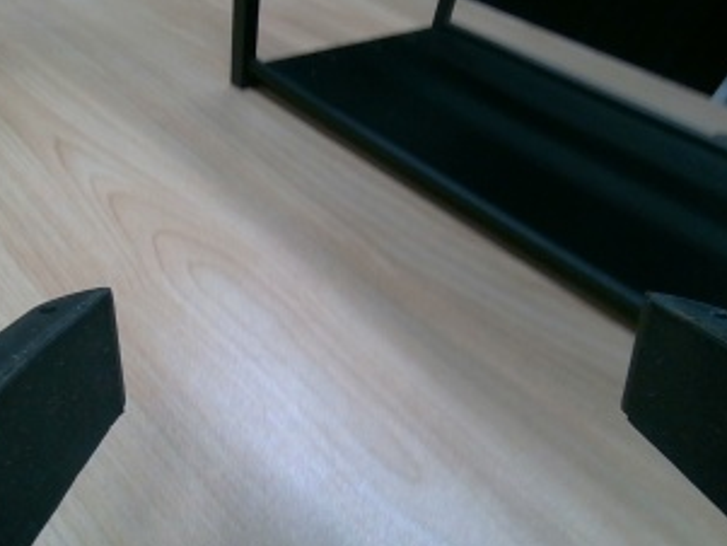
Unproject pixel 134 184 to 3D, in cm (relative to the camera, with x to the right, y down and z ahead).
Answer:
(-12.4, -4.8, 27.5)

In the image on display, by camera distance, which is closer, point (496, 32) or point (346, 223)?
point (346, 223)

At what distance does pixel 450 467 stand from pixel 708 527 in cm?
9.8

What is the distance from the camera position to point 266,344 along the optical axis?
0.709 feet

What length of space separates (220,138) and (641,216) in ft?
0.870

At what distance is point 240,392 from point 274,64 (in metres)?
0.285

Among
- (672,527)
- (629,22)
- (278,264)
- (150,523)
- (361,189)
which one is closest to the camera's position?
(150,523)

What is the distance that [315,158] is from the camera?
13.22 inches

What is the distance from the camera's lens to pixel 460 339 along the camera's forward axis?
244mm

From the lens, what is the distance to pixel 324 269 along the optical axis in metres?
0.259

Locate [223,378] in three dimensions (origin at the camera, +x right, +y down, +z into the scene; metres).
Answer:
(-0.054, 0.041, 0.200)

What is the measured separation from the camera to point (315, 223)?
0.285 m

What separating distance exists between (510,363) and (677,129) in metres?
0.324

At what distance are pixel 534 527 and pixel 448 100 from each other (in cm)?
31.5

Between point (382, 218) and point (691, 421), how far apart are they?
228 mm

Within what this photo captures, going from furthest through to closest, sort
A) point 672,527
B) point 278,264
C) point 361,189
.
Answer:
point 361,189
point 278,264
point 672,527

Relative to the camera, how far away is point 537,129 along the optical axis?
1.318 ft

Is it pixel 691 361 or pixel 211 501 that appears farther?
pixel 211 501

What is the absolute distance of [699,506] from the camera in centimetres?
20.8

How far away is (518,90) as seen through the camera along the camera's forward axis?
1.498 feet

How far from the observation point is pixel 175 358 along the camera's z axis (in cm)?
20.0

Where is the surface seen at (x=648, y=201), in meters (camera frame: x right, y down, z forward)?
(0.182, -0.046, 0.349)

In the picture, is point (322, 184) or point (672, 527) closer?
point (672, 527)
